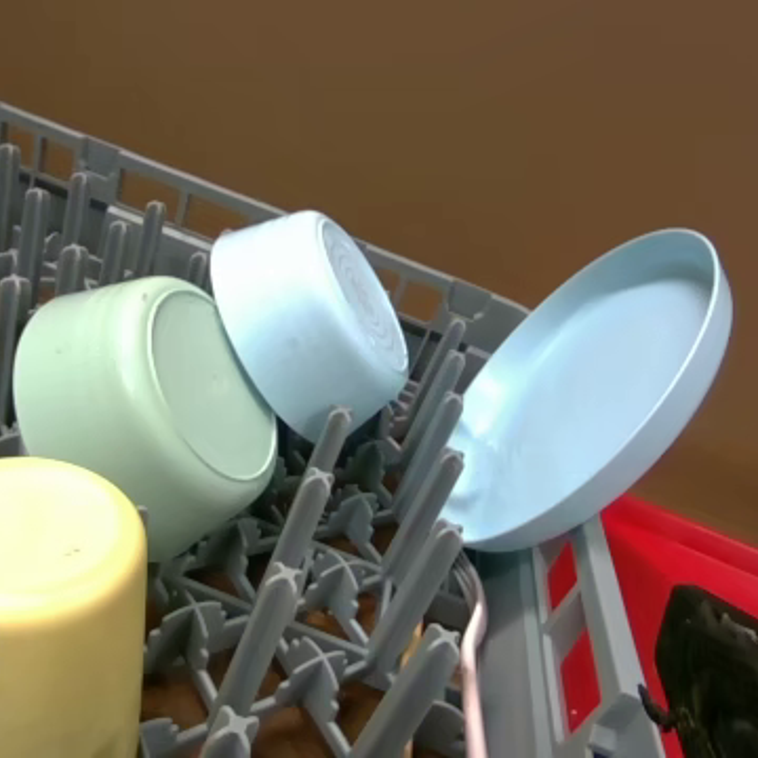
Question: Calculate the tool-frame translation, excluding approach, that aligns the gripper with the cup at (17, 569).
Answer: 7 cm left / 3 cm down

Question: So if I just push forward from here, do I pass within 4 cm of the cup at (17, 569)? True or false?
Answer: False

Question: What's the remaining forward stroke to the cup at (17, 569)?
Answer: Roughly 4 cm

